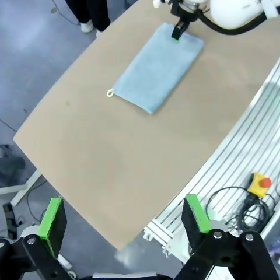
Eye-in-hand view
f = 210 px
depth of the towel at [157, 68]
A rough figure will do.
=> 72 cm.
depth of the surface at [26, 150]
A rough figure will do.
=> 74 cm.
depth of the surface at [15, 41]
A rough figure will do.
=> 184 cm.
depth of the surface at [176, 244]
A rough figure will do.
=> 77 cm.
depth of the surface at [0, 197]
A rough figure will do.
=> 167 cm.
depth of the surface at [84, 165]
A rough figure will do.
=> 71 cm.
